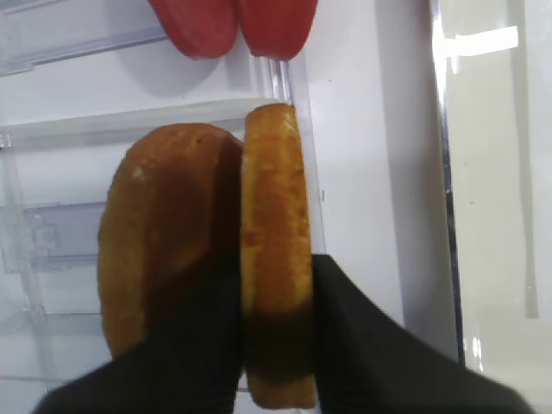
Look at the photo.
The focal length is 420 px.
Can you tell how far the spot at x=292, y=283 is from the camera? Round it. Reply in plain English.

The z-distance from the camera to the spot at x=292, y=283 is 4 in.

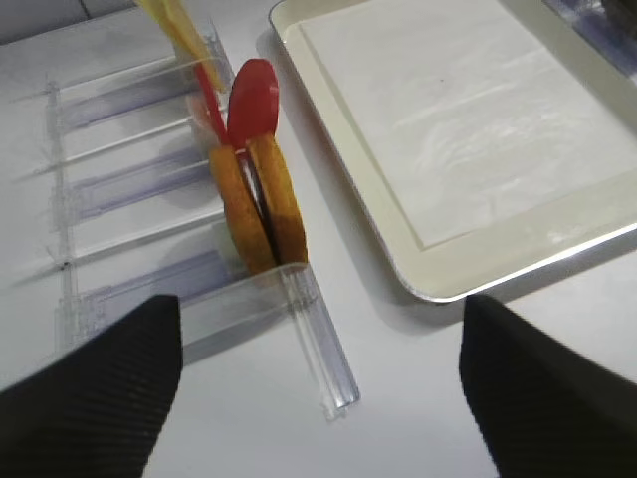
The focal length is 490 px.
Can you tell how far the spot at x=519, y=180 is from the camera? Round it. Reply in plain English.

The z-distance from the camera to the spot at x=519, y=180 is 16 in.

